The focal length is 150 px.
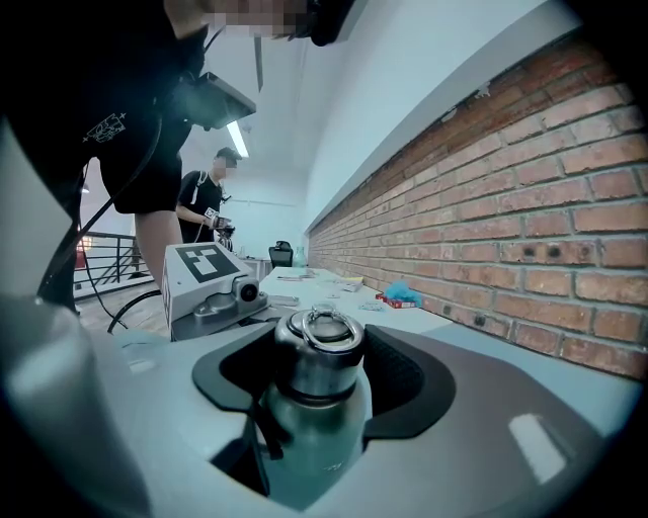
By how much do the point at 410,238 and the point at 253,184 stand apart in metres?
4.134

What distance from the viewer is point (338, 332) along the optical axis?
8.2 centimetres

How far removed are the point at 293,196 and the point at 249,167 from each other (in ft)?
4.939

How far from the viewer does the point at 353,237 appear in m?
1.119

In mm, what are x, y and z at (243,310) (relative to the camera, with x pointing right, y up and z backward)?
(-77, -52, -130)

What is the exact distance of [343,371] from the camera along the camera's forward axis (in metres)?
0.074

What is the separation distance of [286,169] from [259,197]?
1.037 metres

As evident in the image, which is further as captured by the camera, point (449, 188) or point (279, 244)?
point (279, 244)

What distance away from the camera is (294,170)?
12.126 feet

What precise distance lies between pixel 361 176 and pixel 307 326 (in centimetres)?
95.8

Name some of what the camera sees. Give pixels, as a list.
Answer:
- black shirt (102, 127)
- upright brushed-steel bottle (303, 449)

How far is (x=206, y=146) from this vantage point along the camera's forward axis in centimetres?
234.2

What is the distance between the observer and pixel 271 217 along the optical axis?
364.9 centimetres

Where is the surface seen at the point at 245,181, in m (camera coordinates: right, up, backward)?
(-2.075, 1.979, -3.524)

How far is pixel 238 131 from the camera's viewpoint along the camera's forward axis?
6.229 feet

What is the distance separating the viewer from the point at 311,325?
0.083m

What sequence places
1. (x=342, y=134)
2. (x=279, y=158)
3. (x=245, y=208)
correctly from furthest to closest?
(x=245, y=208), (x=279, y=158), (x=342, y=134)

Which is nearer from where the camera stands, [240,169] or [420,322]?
[420,322]
